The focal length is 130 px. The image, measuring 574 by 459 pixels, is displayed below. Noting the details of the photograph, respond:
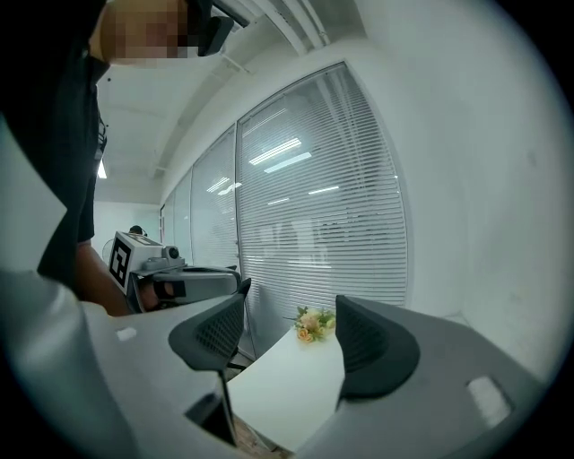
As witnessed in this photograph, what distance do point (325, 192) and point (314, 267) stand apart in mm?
433

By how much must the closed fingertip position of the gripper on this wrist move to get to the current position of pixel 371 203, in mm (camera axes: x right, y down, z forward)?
(421, -172, 493)

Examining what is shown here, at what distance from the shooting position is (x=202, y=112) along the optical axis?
1.799 m

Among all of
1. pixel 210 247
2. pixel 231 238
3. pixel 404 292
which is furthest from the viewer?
pixel 210 247

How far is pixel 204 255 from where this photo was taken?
1.478 meters

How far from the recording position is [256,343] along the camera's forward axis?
3.407 ft

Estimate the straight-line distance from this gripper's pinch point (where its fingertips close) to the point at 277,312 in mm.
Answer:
976

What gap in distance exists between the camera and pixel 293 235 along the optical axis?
0.834m

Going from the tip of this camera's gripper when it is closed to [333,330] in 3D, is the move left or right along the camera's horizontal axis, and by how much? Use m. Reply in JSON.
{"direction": "right", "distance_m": 0.218}

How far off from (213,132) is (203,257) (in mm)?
1646

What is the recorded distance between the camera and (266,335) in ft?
3.161

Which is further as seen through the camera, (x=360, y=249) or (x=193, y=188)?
(x=193, y=188)

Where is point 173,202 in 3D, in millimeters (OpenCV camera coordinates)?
(-2404, -548, 2348)

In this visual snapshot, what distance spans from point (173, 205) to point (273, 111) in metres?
2.705

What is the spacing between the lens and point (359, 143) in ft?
2.014

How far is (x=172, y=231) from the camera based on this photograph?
2339mm

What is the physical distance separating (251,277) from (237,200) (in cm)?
66.0

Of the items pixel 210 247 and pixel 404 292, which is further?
pixel 210 247

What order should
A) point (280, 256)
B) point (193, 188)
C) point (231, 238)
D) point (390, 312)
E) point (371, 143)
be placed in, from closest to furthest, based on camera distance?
1. point (390, 312)
2. point (371, 143)
3. point (280, 256)
4. point (231, 238)
5. point (193, 188)

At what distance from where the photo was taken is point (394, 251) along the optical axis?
541mm

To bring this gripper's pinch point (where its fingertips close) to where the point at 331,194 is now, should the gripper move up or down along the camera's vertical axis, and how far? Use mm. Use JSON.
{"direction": "up", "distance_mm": 238}

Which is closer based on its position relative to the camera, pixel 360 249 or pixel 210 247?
pixel 360 249

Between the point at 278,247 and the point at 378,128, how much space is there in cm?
92.4

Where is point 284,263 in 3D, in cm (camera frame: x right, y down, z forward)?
(-1.8, 22.9, 86.7)

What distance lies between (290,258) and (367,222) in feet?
1.623

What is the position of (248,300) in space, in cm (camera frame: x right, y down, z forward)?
(-33.2, 62.7, 106.5)

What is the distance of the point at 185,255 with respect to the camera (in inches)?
74.15
